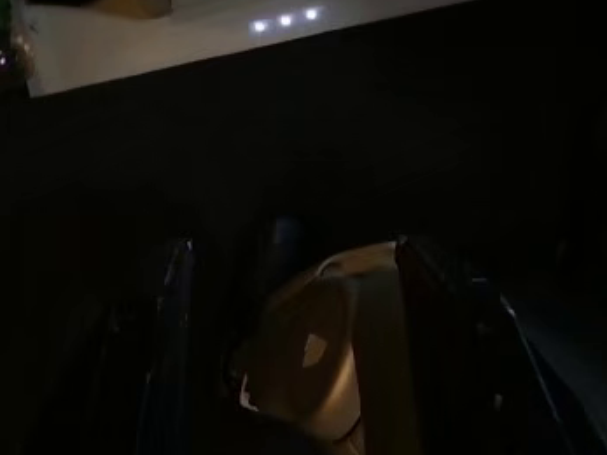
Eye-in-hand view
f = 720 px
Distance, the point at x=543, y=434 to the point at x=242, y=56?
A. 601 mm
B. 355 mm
A
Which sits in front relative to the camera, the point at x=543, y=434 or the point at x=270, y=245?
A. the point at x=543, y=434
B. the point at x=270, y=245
A
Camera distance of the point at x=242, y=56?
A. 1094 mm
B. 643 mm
B
